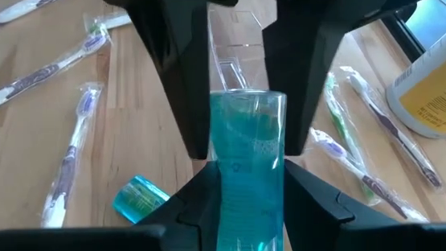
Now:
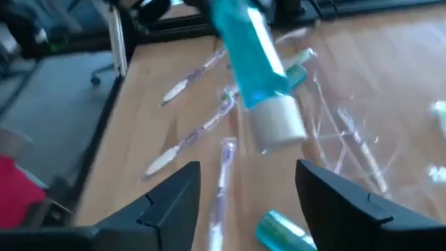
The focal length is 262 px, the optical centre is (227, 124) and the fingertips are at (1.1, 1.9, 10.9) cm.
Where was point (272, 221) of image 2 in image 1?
[136, 189]
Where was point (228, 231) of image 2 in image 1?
[76, 204]
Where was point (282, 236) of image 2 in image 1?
[147, 206]
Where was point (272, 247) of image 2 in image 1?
[133, 220]
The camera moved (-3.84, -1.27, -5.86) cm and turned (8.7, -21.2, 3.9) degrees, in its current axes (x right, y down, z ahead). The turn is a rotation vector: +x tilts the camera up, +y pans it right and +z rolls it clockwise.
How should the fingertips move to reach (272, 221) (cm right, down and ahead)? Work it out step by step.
Same point in image 1: (136, 189)
Lens distortion: small
With the camera's turn undone = (136, 189) rotated by (-8.7, 21.2, -3.9) degrees = (240, 232)
Parallax in x = 240 - 272 = -32 px
Pixels from centre = 240 - 227 = 13 px
Depth = (focal length · move right - pixels from centre · move ahead) / parallax = (262 · (-3.84) - 13 · (-5.86)) / (-32) = (-1006.08 - (-76.18)) / (-32) = -929.9 / (-32) = 29.1 cm
Right of the camera = (x - centre x) · depth / focal length = (272 - 227) · 29.1 / 262 = 5.0 cm
Down from the camera = (y - centre y) · depth / focal length = (221 - 124) · 29.1 / 262 = 10.8 cm
From the fingertips = (right, down, depth) - fingertips = (5.0, 10.8, 29.1) - (1.1, 1.9, 10.9) = (3.9, 8.9, 18.2) cm
Would the fingertips close on that exact spot? no
